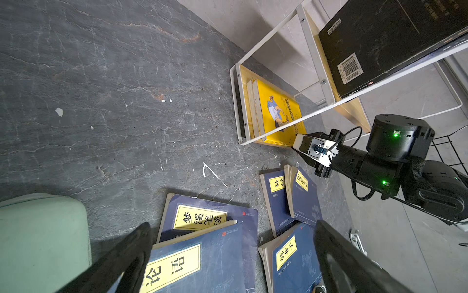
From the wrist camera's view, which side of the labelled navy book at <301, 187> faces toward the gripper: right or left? left
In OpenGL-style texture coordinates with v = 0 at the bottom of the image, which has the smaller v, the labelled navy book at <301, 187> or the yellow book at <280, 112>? the labelled navy book
